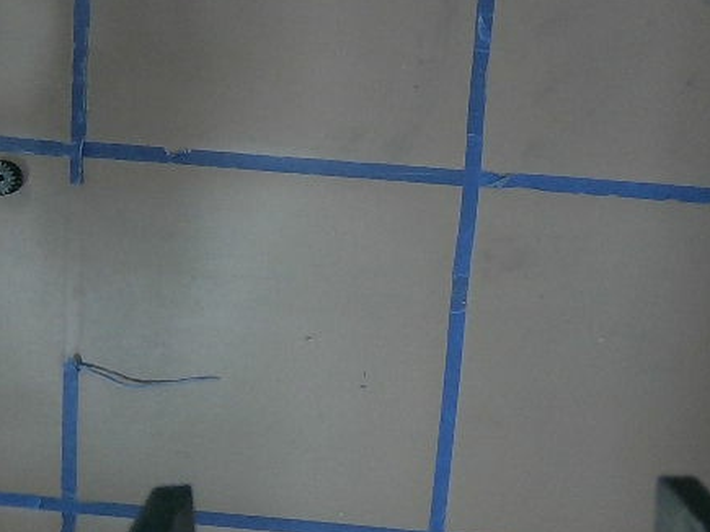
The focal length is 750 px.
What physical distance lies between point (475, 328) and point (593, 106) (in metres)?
0.156

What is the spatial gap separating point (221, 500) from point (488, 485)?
7.02 inches

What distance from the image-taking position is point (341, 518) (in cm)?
51.5

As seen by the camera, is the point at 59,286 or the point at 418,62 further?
the point at 59,286

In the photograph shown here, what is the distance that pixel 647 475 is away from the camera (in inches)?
19.54

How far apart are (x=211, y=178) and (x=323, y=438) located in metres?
0.184

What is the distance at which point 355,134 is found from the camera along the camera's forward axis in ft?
1.519

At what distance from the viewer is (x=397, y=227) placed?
47.3 cm

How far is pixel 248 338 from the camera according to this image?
0.493 m

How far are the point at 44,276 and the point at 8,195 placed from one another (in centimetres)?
5.7

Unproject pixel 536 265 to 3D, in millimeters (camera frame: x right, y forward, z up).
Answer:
(114, 473, 1)

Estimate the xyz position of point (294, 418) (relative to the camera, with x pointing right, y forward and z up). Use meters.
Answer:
(-0.039, 0.502, -0.100)

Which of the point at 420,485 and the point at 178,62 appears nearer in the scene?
the point at 178,62

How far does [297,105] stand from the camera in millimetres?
461

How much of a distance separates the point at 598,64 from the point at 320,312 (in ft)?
0.756

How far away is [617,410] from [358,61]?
27.7 cm

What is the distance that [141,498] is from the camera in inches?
20.48

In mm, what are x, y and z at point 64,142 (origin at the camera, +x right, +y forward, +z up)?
(-183, 474, 78)

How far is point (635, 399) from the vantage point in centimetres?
48.6

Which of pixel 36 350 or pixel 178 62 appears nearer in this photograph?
pixel 178 62

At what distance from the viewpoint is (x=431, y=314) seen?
0.483 m
